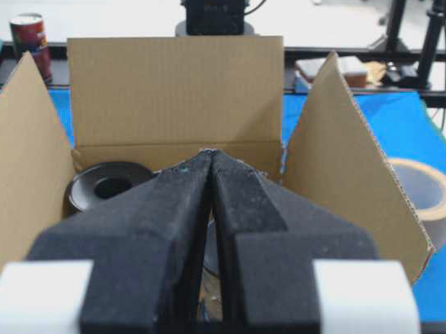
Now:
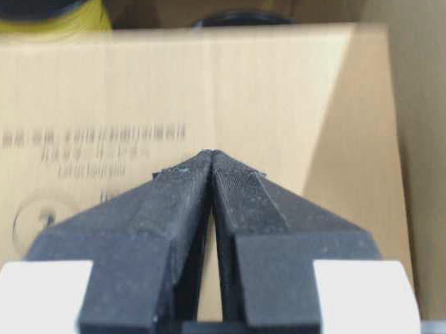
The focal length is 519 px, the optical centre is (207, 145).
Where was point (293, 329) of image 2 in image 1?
on the gripper
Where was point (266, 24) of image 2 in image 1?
hidden
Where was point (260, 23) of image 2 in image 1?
hidden
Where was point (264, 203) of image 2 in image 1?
on the gripper
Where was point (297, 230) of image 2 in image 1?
on the gripper
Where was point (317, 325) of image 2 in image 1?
on the gripper
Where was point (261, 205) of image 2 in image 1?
on the gripper
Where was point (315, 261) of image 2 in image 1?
on the gripper
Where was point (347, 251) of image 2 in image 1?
on the gripper
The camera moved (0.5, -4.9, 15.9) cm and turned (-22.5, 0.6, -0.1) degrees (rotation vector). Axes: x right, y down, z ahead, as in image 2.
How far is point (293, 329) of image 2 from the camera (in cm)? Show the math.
Same point in image 1: it moves with the camera, so can't triangulate
Depth ≈ 6.2 cm
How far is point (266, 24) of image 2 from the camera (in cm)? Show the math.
Same point in image 1: hidden, so can't triangulate
Depth ≈ 27.4 cm
